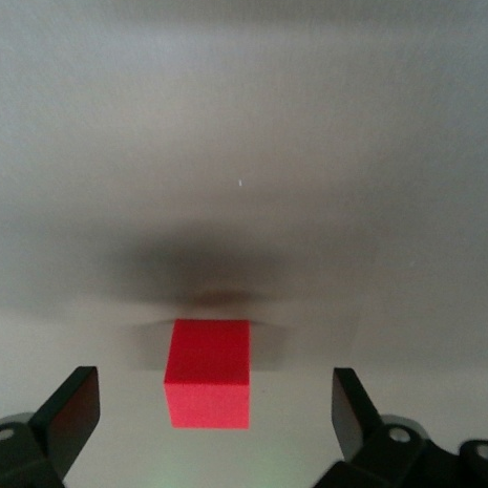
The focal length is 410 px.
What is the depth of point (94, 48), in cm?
11.9
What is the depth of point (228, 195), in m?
0.15
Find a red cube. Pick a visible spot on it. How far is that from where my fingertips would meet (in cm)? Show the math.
Where the fingertips would meet: pixel (215, 394), depth ≈ 16.4 cm
Red cube: pixel (207, 380), depth ≈ 17.4 cm
Ahead = object depth - fingertip depth = 17.4 - 16.4 = 1.0 cm
Right of the fingertips ≈ -0.4 cm
Down from the fingertips ≈ -0.2 cm
Distance = √(ahead² + right² + down²) = √(1.0² + (-0.4)² + (-0.2)²) = 1.1 cm
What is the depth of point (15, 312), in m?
0.19
